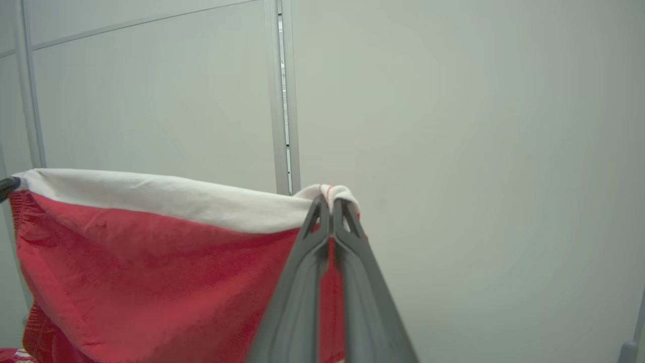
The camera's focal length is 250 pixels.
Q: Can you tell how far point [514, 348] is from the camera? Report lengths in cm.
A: approx. 71.5 centimetres
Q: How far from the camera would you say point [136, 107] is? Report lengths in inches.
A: approx. 31.6 inches
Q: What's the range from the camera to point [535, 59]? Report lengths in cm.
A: approx. 61.5 centimetres
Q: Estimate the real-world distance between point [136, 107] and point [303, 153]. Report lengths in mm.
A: approx. 576 millimetres
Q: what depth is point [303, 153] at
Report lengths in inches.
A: approx. 29.9 inches
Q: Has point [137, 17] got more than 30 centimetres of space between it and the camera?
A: yes
